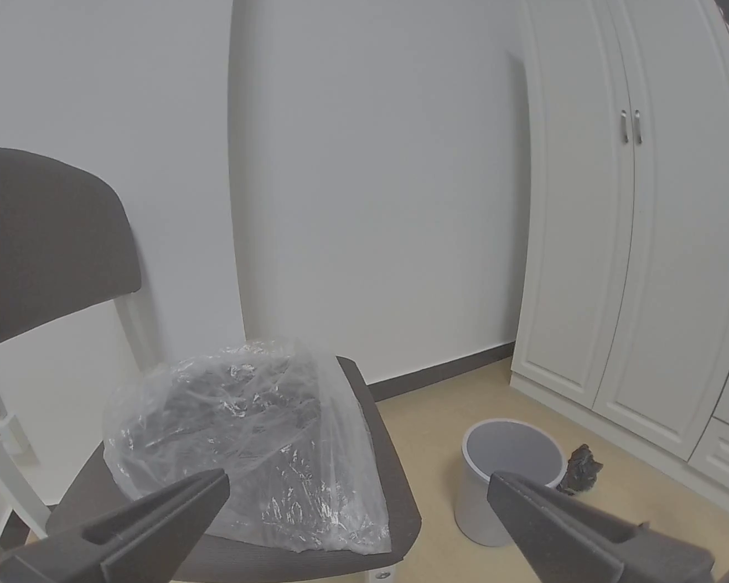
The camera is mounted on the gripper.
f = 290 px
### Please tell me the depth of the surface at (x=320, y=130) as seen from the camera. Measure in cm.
Looks like 82.2 cm.

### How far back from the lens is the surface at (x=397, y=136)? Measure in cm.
Around 94.3 cm.

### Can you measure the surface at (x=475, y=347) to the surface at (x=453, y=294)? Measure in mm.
It's about 341 mm.

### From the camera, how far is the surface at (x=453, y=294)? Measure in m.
Close to 1.195 m.

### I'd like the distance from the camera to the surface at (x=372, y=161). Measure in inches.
Close to 36.3 in.

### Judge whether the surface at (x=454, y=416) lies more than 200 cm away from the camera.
No.

